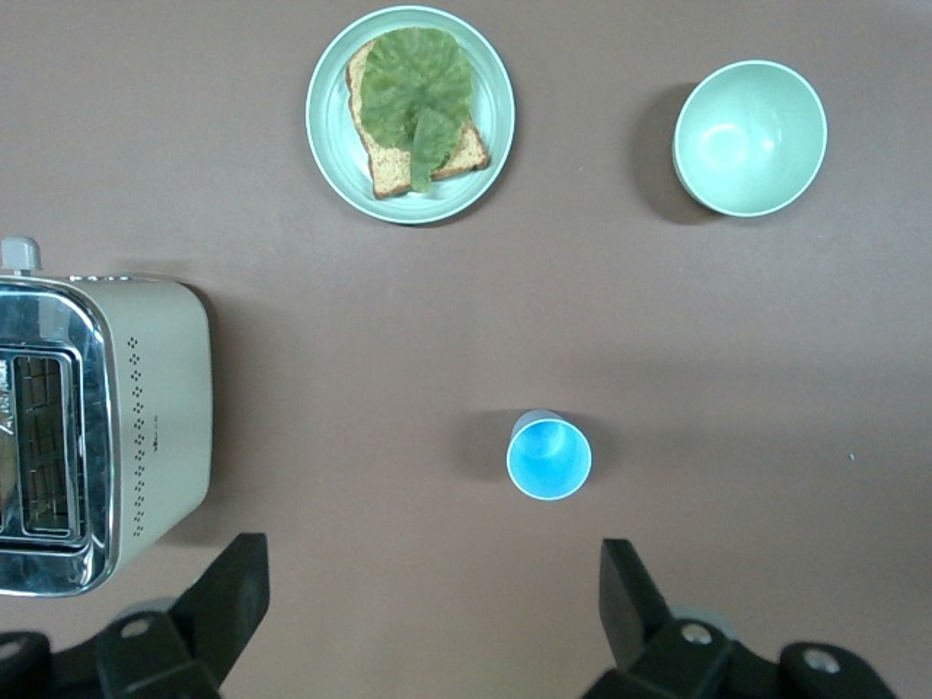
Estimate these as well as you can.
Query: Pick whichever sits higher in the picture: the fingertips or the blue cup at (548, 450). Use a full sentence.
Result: The blue cup at (548, 450) is higher in the picture.
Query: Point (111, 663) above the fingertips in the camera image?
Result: No.
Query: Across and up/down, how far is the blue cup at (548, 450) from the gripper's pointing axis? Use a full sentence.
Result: To center the blue cup at (548, 450) on the tool axis, the gripper moves 91 millimeters to the right and 75 millimeters down.
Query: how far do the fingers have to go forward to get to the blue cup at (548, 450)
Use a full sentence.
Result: In the pointing direction, the distance still to close between the jaws and the blue cup at (548, 450) is 426 millimeters.
